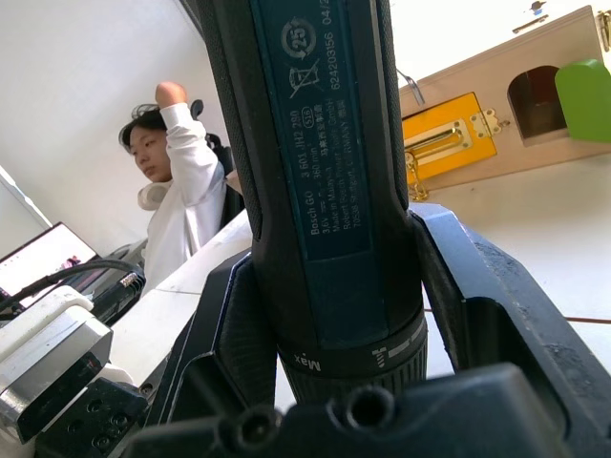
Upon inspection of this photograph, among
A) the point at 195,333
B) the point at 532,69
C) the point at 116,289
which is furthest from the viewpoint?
the point at 532,69

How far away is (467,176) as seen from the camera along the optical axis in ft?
1.272

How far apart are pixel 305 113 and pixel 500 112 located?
339mm

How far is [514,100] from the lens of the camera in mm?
339

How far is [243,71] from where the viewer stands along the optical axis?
2.39 inches

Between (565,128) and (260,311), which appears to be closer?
(260,311)

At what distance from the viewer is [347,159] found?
0.065m

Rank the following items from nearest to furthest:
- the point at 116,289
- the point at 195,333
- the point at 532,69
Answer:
the point at 195,333 < the point at 116,289 < the point at 532,69

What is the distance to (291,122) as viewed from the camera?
0.204ft

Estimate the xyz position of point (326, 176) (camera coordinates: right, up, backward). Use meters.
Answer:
(0.003, 0.009, -0.065)

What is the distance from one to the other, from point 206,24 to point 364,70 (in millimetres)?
28

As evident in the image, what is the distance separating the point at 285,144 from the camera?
0.207 ft

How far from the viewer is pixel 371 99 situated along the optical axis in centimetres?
6.3

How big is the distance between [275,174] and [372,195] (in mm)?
18

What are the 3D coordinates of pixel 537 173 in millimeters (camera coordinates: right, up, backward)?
(217, 49, -346)

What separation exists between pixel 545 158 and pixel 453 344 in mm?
353

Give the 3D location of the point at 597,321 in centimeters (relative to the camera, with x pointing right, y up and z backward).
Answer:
(16.3, -5.3, -20.6)

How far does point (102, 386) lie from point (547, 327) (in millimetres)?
182

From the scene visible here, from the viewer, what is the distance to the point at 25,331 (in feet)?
0.425

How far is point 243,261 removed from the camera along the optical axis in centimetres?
8.2

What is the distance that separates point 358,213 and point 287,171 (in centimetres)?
1.5

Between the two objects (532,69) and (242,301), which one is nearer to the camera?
(242,301)

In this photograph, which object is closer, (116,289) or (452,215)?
(452,215)
